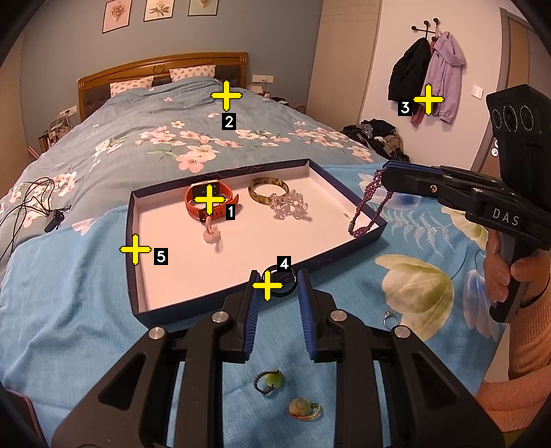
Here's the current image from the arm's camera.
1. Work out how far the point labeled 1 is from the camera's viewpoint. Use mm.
About 290 millimetres.
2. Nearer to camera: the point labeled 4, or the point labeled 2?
The point labeled 4.
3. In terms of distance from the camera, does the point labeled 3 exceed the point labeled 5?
Yes.
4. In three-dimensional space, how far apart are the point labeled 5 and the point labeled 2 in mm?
About 1676 millimetres.
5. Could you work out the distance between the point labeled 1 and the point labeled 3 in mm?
About 1585 millimetres.
